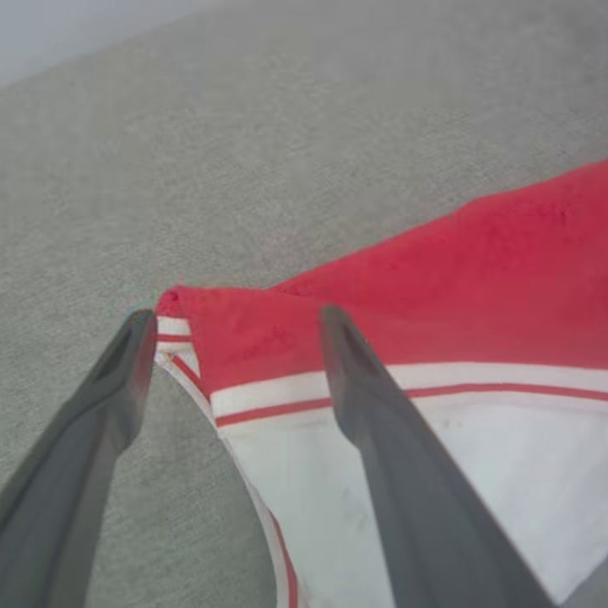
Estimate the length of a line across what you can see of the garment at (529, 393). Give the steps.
Physical span ≈ 17.9 cm
Endpoints: (470, 203), (587, 576)
Span in pixels = √((587 − 470)² + (576 − 203)²) = 391 px
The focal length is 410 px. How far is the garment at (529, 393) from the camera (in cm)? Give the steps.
Depth = focal length × physical span ÷ span in pixels = 410 × 17.9 ÷ 391 = 18.8 cm
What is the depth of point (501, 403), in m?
0.175
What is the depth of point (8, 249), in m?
0.237
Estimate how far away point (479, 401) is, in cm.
17.4
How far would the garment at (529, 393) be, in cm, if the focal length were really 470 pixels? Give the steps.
Depth = focal length × physical span ÷ span in pixels = 470 × 17.9 ÷ 391 = 21.5 cm
